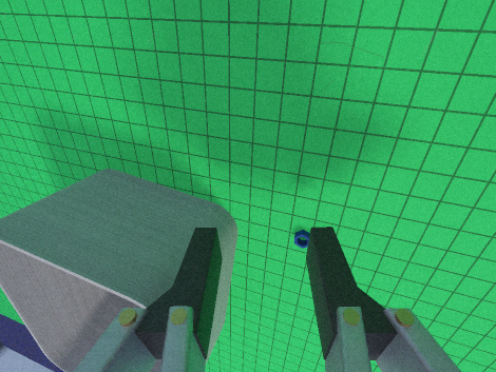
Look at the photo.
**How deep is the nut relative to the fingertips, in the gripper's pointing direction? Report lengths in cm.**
3.1 centimetres

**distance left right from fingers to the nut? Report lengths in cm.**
Right: 2.4 centimetres

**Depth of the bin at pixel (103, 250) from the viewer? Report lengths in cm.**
11.6 centimetres

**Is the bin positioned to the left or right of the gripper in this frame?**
Left

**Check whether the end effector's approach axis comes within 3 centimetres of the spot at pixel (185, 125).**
No

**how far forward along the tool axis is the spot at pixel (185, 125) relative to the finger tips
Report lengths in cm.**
6.4 centimetres

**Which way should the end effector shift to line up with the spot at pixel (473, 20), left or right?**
Right

